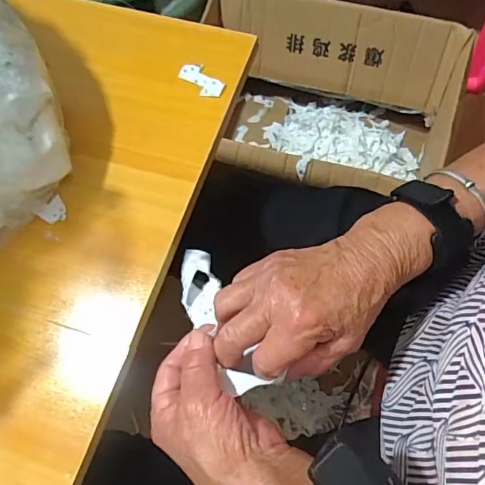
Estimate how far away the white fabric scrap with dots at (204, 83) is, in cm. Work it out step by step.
Opposite edges: (181, 67), (221, 95)
Actual size ≈ 4.4 cm
Size in the image = sqrt((221 - 181)^2 + (95 - 67)^2) = 49 px
Focal length ≈ 460 px
Depth = focal length * actual size / size in the image = 460 * 4.4 / 49 = 41.3 cm
